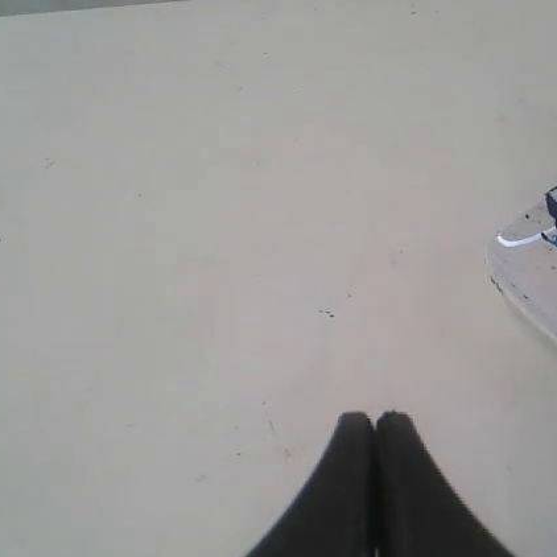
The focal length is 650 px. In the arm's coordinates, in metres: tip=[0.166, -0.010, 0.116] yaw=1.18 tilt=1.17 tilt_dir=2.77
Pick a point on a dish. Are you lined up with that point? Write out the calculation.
Dish: at (532, 271)
Where the gripper would land if lowered vertically: below the picture
Error right in the picture ~ 0.073 m
Error up in the picture ~ 0.165 m
Picture right, in the arm's axes = (cos(yaw), sin(yaw)) = (cos(1.18), sin(1.18)) = (0.381, 0.925)
Picture up, in the arm's axes = (-sin(yaw), cos(yaw)) = (-0.925, 0.381)
Move = error right * picture right + error up * picture up = 0.073 * (0.381, 0.925) + 0.165 * (-0.925, 0.381) = (-0.125, 0.130) m
New position = tip + move = (0.166, -0.010) + (-0.125, 0.130) = (0.041, 0.120) m
Distance to move = sqrt((-0.125)**2 + 0.130**2) = 0.180 m
Lined up (within 0.02 m)? 0.180 >= 0.02, so no
